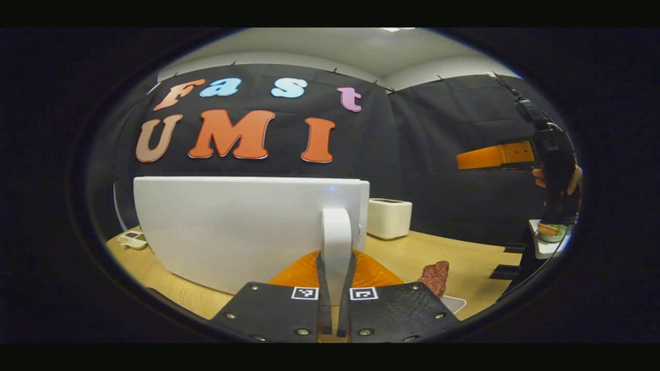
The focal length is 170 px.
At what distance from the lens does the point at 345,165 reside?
2.860 feet

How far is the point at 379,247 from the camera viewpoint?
46.2 cm

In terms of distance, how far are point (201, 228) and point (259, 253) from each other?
0.07m

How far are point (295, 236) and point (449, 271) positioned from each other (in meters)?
0.36

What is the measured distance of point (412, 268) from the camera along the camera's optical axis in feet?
1.00

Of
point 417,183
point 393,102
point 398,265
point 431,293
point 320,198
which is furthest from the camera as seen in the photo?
point 393,102

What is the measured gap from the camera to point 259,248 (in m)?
0.14

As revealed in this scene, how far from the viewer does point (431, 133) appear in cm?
87.6

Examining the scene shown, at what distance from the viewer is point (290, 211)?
0.14 metres

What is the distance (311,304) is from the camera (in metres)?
0.06

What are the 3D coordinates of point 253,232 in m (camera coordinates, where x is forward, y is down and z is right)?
(0.138, 0.047, -0.072)

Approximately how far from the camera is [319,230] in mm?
146

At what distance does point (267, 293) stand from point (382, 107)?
1.31 metres

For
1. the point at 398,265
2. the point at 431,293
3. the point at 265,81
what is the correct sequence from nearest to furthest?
the point at 431,293 < the point at 398,265 < the point at 265,81

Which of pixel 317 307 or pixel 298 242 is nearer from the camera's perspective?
pixel 317 307

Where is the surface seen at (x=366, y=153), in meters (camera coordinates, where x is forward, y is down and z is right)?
(0.936, -0.232, 0.216)

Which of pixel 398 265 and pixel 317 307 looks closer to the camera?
pixel 317 307

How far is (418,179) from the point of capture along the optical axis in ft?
3.09

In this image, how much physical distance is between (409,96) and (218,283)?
1.53 meters

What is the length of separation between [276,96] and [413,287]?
961mm

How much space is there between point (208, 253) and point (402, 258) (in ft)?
1.40

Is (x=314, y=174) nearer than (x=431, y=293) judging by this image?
No

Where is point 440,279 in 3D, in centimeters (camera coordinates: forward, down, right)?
(17.5, 16.1, 17.2)
